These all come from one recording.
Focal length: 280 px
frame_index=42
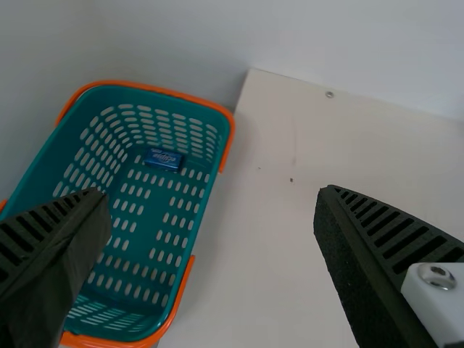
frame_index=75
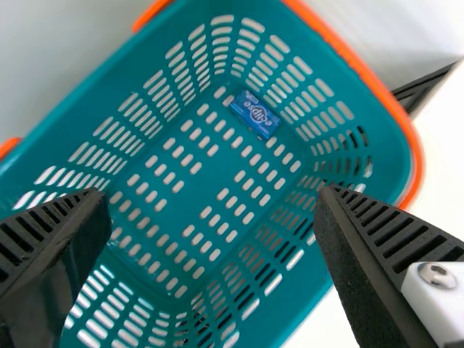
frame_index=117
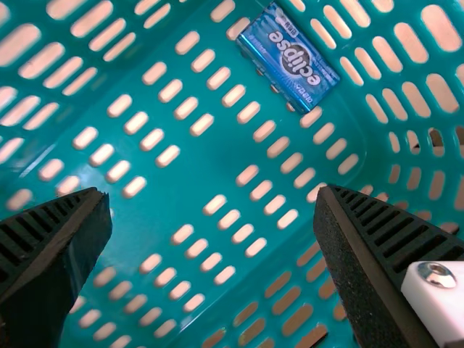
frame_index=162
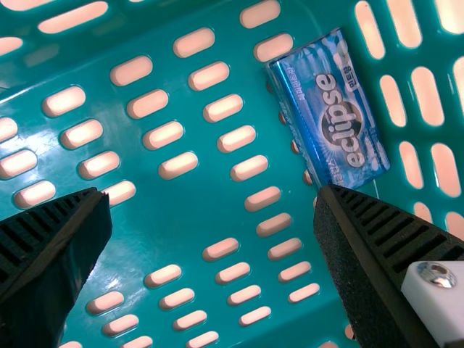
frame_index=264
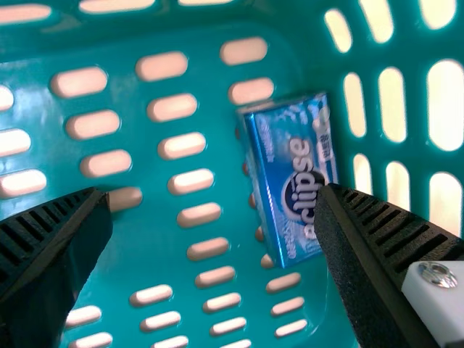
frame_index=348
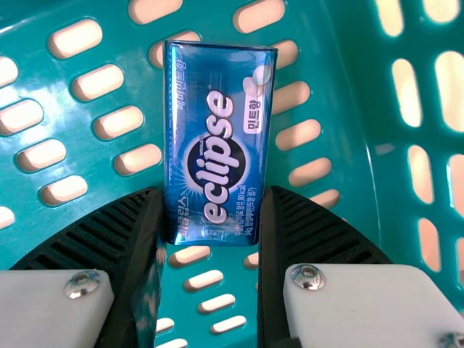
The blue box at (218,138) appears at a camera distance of 104 millimeters.
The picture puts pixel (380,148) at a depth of 131 millimeters.
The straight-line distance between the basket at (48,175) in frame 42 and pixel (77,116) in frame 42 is 106 millimeters.
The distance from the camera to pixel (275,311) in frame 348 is 64 millimeters.
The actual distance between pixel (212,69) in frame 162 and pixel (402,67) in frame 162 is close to 90 millimeters.
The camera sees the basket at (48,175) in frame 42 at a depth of 423 millimeters.
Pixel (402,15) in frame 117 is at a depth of 149 millimeters.
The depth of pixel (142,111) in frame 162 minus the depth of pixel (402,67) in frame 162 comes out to 29 millimeters.
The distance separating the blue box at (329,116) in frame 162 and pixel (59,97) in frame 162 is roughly 138 millimeters.
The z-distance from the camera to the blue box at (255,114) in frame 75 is 423 millimeters.
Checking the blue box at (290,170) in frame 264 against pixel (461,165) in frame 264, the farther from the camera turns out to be the blue box at (290,170) in frame 264.
